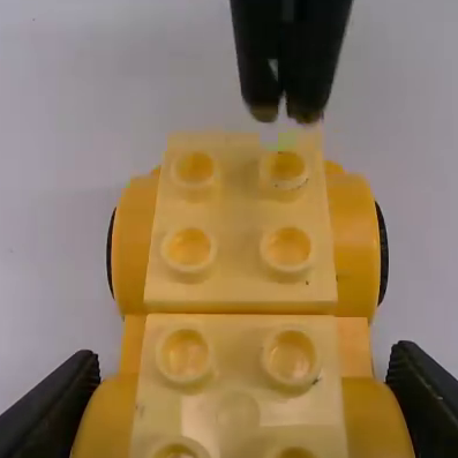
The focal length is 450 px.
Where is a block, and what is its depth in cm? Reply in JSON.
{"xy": [239, 397], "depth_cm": 6.6}
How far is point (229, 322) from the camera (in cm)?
7.1
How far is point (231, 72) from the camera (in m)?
0.165
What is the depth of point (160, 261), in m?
0.076
